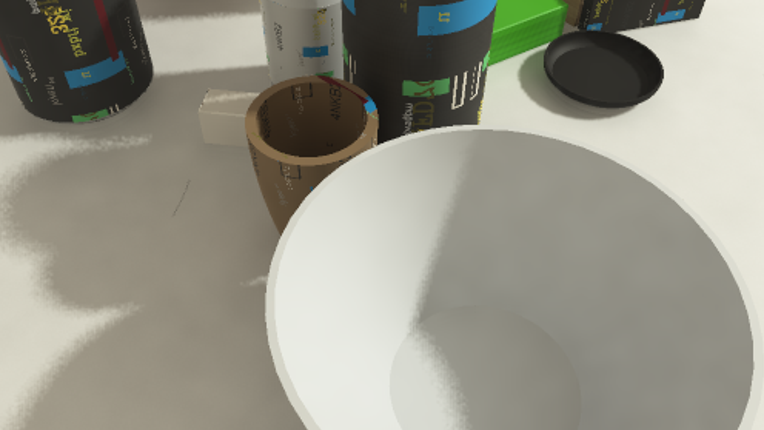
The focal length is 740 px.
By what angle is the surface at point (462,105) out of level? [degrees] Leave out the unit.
90
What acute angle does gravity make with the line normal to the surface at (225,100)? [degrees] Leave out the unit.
0
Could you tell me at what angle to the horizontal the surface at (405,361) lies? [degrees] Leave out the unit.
0
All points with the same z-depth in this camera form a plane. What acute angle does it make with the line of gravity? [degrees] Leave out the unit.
50
